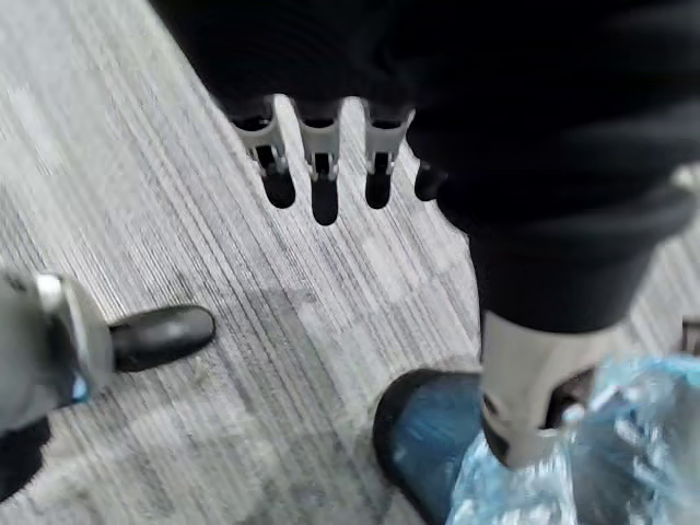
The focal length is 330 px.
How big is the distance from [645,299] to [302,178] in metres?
0.777

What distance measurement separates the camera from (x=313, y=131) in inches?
5.21

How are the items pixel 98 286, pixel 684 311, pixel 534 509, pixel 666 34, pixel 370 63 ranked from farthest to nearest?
pixel 684 311
pixel 98 286
pixel 534 509
pixel 370 63
pixel 666 34

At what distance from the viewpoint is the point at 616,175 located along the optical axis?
43 millimetres

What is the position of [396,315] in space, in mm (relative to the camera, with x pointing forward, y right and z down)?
(512, 59, 68)

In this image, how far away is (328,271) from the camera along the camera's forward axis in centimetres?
48.9

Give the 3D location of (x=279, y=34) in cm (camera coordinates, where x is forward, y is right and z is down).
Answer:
(6.1, -1.4, -4.3)

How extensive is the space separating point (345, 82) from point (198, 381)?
433mm

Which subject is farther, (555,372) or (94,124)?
(94,124)

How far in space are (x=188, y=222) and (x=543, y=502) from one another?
0.458 meters

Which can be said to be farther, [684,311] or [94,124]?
[684,311]

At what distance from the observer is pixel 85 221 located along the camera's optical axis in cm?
40.1

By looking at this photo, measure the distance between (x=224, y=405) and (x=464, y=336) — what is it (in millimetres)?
370

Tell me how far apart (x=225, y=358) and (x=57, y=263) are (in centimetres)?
22.1

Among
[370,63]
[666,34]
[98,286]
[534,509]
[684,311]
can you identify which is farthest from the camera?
[684,311]

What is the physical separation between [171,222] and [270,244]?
127 millimetres

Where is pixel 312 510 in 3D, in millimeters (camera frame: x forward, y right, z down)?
(431, -60, 312)

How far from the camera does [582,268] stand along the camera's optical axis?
0.050 metres

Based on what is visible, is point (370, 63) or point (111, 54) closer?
point (370, 63)

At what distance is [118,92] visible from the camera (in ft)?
1.432

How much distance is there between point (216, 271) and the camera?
0.438 m

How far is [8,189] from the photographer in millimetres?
382

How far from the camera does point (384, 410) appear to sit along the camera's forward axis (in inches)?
18.49
